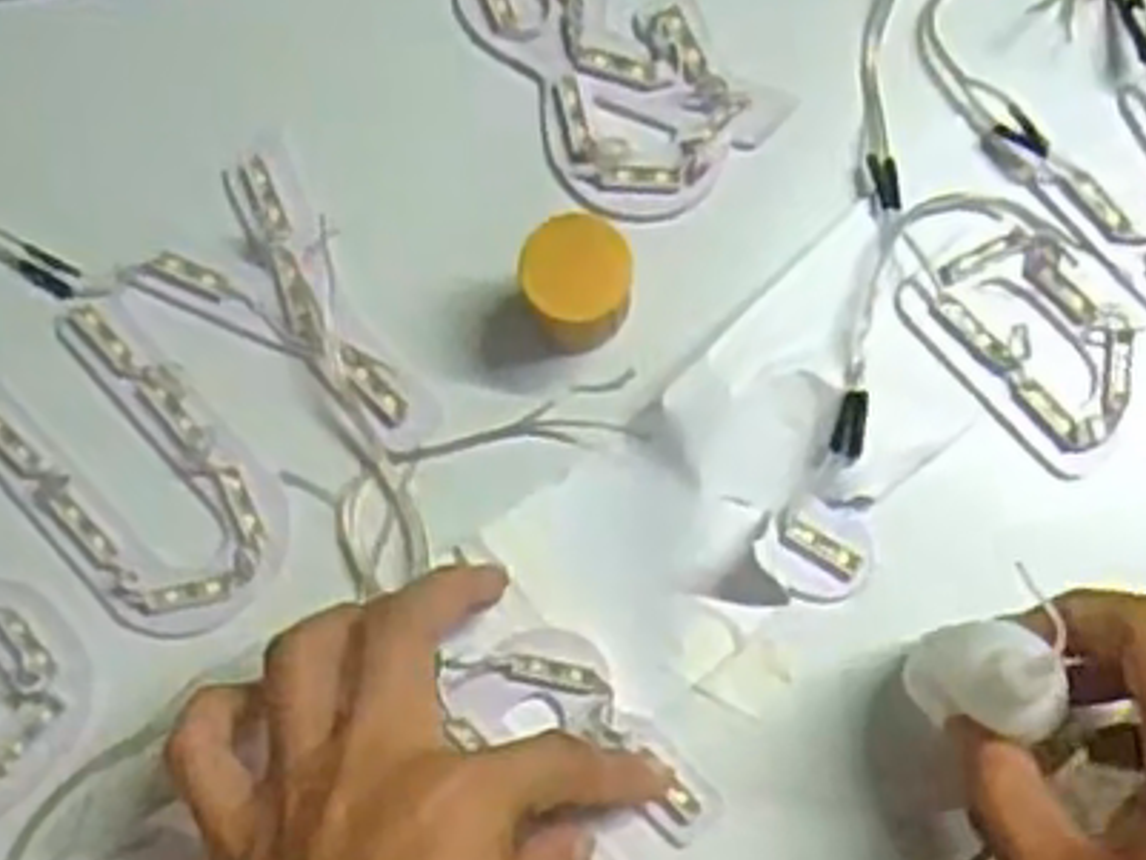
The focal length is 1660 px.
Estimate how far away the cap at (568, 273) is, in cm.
50.9
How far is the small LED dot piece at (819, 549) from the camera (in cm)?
51.4
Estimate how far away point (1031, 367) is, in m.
0.529
